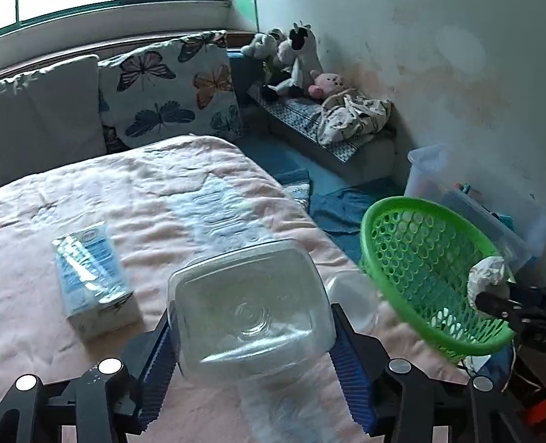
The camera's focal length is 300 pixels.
Q1. distance the surface at (298, 7) and the surface at (421, 131)
A1. 861mm

Q2. How far is the surface at (473, 193) to the surface at (11, 270)?
A2. 1150mm

Q3. Looking at this photo, what's the depth of the surface at (108, 25)?
A3. 1292mm

